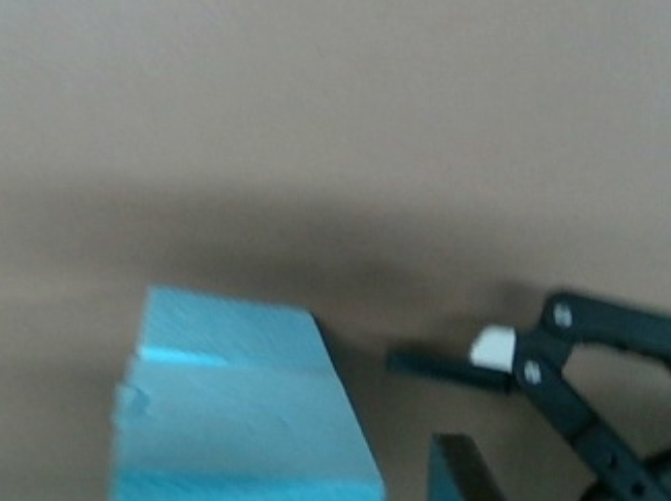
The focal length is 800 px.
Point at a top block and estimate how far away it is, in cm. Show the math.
Pixel: (236, 473)
Opposite edges: (112, 460), (378, 473)
Apparent size = sqrt((378 - 112)**2 + (473 - 460)**2) = 266 px
Actual size ~ 5.8 cm
Distance from the camera = focal length * actual size / apparent size = 800 * 5.8 / 266 = 17.4 cm
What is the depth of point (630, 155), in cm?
29.4
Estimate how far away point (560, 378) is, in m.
0.220
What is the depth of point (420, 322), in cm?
29.6
